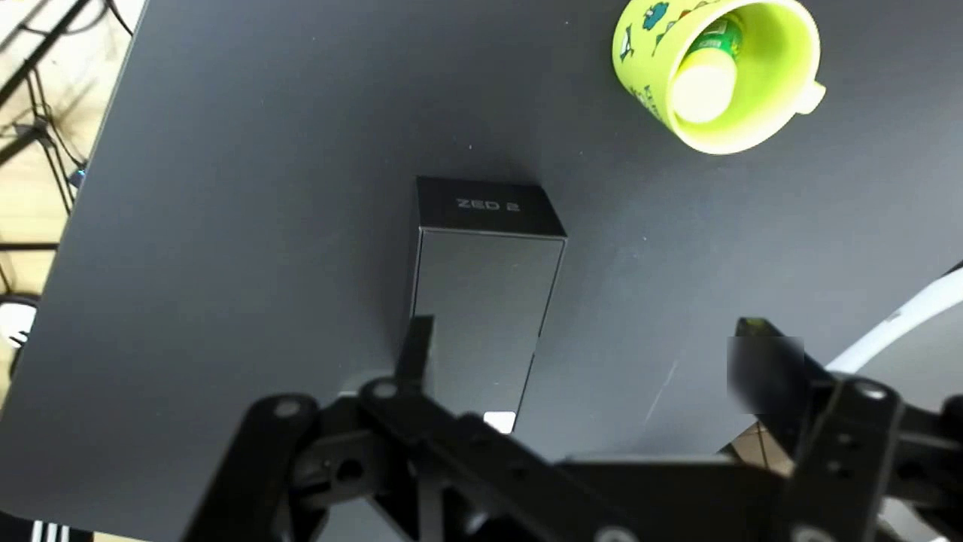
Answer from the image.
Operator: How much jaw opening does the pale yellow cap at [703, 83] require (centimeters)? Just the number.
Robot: 3.2
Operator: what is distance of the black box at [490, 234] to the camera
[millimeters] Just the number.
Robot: 362
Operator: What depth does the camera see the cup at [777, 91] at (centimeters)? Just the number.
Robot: 33.1
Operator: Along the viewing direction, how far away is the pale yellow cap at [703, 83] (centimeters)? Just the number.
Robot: 29.1
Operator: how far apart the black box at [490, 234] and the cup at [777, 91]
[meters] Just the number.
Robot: 0.194
